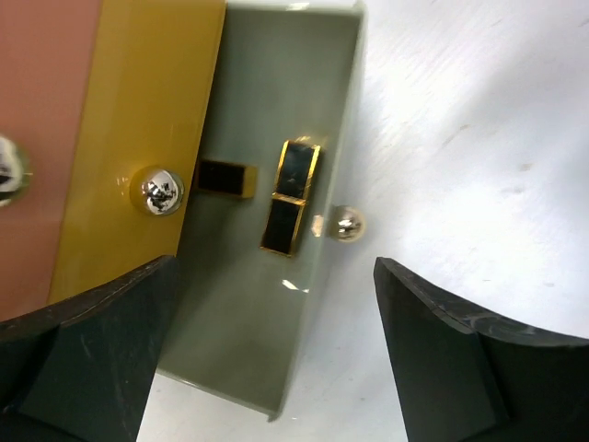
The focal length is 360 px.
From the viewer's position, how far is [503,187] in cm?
24.5

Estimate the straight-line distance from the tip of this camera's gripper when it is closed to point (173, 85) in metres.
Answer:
0.094

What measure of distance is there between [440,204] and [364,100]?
0.307 feet

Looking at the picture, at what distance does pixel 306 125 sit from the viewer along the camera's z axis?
0.246 metres

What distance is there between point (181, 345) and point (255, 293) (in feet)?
0.204

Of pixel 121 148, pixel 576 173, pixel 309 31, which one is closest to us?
pixel 121 148

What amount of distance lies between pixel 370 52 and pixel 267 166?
0.113 meters

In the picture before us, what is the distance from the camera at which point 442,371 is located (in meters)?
0.085

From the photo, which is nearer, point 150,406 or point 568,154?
point 568,154

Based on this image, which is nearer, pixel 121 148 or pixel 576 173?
pixel 121 148

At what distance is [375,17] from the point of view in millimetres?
263

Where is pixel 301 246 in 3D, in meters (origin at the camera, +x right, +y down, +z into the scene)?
(0.010, 0.016, 0.264)

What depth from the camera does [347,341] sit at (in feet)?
0.901

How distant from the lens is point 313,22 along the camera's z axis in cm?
19.0

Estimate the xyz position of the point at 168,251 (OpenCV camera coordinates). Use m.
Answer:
(-0.063, 0.015, 0.192)

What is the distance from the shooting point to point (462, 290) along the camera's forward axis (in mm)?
254

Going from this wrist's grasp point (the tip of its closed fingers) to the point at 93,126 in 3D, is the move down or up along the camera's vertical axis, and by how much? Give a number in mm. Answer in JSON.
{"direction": "up", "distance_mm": 52}

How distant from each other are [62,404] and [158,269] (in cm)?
5.9

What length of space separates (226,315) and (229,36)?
177 mm

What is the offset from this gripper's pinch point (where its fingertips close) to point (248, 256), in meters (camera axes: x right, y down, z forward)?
(-0.023, 0.007, 0.120)

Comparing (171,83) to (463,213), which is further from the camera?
(463,213)

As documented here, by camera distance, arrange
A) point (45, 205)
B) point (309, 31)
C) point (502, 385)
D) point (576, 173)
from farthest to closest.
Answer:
point (576, 173)
point (309, 31)
point (45, 205)
point (502, 385)

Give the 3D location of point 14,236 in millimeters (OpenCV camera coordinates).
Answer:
(-86, 4, 113)

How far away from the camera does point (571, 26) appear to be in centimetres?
23.3

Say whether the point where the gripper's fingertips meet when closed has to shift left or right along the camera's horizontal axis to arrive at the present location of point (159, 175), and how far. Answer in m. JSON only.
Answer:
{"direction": "left", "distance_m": 0.050}

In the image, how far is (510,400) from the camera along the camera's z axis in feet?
0.199

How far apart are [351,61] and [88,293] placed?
174mm
